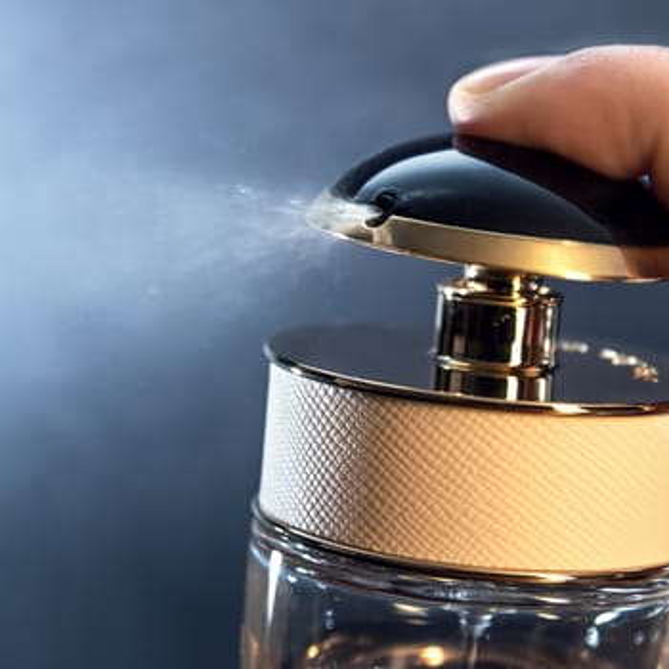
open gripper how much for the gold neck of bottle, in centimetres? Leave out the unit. 1.2
